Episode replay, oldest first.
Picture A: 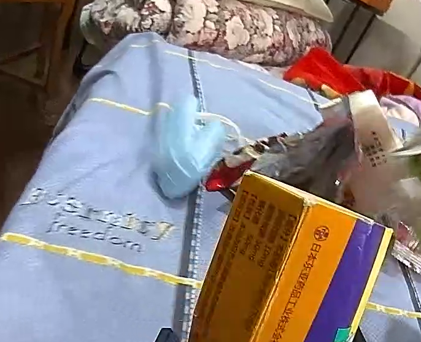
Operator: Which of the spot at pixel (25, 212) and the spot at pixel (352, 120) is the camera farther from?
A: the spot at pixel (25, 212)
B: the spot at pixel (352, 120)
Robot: B
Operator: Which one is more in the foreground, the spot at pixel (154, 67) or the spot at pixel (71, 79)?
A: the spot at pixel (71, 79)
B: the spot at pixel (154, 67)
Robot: B
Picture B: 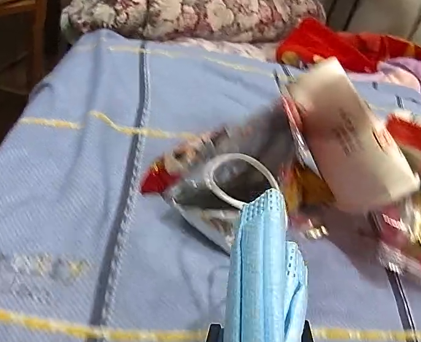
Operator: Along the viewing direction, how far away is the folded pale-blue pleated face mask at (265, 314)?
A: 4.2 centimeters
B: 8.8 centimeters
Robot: B
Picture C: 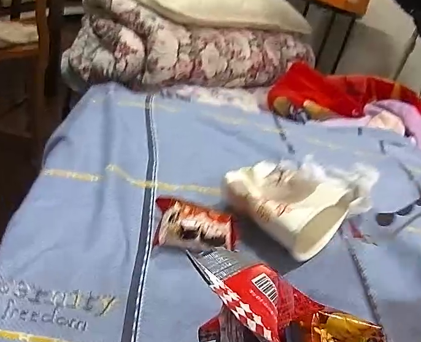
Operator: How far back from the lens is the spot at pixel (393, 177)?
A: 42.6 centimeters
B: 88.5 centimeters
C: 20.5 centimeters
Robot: A
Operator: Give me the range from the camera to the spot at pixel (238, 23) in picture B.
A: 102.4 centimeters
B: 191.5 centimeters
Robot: A
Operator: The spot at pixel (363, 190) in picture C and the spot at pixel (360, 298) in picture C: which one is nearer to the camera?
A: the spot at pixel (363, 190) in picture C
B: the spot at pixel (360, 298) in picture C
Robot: B
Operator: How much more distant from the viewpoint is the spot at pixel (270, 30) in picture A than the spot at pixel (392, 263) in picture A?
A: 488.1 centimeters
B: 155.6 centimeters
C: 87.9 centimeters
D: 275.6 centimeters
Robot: C
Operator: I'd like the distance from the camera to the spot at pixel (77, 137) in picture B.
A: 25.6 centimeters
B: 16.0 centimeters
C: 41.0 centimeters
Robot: A
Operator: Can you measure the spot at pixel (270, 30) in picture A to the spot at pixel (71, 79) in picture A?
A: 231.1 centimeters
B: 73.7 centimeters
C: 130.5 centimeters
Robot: B
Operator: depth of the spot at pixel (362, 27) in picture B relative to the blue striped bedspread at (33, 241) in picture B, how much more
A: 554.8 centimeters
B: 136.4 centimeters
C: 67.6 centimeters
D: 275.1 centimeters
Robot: B
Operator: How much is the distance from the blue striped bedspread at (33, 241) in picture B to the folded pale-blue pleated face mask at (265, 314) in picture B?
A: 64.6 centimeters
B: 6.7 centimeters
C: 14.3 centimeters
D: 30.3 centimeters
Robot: C
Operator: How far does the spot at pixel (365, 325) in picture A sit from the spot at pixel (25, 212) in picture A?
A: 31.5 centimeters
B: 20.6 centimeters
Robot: B
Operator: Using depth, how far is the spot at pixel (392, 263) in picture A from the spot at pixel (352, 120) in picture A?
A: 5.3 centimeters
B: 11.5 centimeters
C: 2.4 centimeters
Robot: B
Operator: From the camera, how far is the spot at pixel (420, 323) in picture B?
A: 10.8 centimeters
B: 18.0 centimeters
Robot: B
